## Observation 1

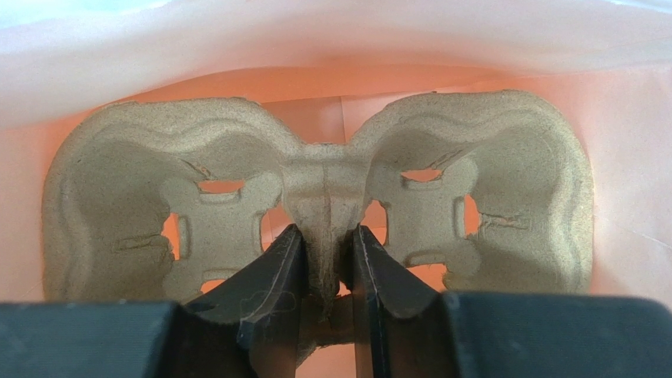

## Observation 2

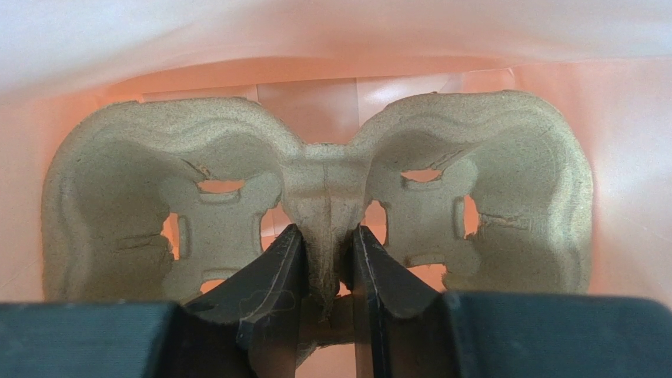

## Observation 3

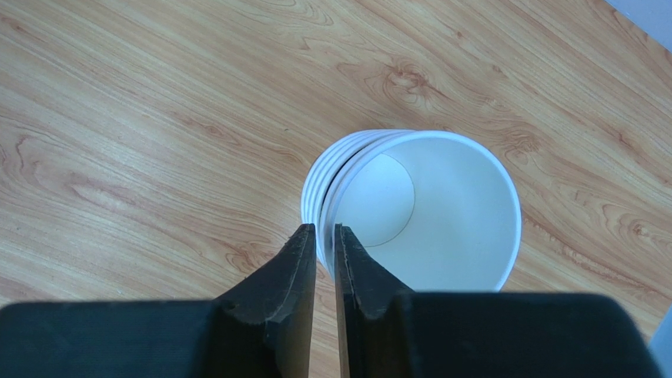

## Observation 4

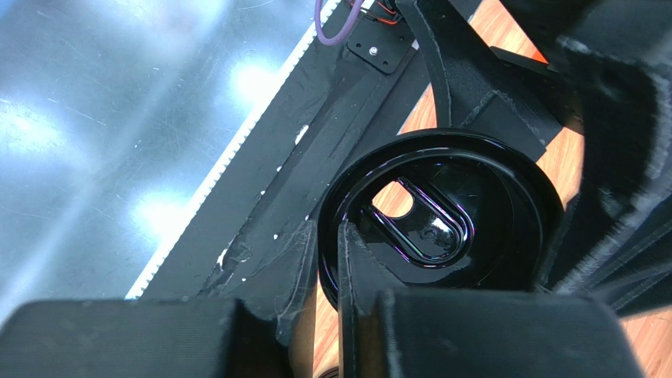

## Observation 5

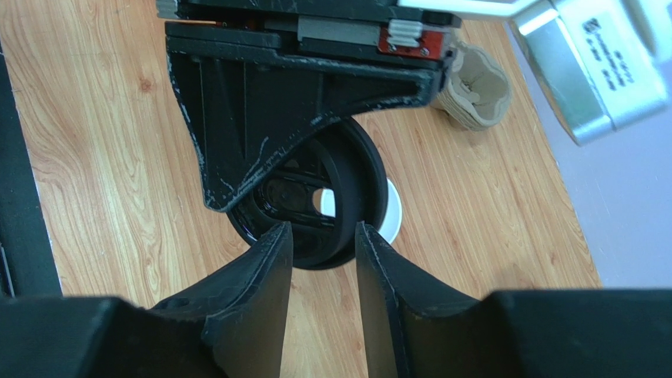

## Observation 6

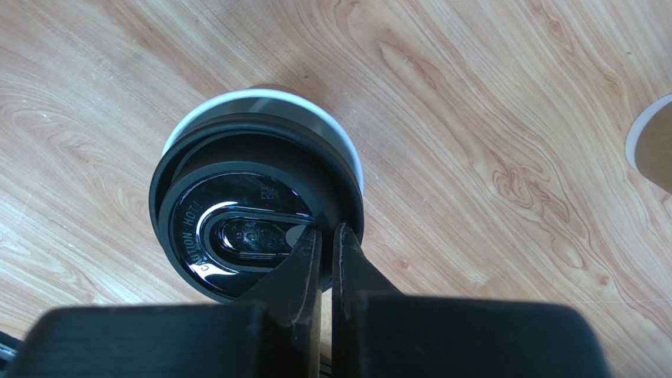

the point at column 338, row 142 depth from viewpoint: 15 centimeters
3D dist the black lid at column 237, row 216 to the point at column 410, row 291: 22 centimeters
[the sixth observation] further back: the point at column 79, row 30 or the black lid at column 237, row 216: the point at column 79, row 30
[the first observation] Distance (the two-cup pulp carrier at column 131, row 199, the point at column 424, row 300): 12 centimeters
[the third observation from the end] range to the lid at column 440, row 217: 15 centimeters
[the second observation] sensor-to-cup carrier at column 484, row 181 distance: 18 centimeters
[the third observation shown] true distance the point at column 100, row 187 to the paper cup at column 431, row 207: 24 centimeters
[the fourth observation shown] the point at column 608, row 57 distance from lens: 7 centimeters
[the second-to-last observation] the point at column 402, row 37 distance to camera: 11 centimeters
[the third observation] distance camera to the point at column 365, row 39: 30 centimeters
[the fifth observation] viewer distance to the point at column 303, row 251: 17 centimeters
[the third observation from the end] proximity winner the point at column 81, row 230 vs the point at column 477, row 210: the point at column 477, row 210
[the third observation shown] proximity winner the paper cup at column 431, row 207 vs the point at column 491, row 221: the point at column 491, row 221
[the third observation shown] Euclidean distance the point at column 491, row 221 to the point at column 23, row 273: 33 centimeters
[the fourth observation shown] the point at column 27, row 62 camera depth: 44 centimeters
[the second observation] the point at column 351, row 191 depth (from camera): 13 centimeters
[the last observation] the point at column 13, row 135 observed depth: 23 centimeters
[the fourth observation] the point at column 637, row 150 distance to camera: 8 centimeters
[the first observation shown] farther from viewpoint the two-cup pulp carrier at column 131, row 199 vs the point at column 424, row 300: the two-cup pulp carrier at column 131, row 199
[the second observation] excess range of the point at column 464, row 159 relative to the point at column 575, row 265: 3 centimeters
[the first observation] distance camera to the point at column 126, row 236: 15 centimeters
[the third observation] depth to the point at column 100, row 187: 28 centimeters
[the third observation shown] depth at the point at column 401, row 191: 24 centimeters
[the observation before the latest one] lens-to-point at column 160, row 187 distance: 38 centimeters
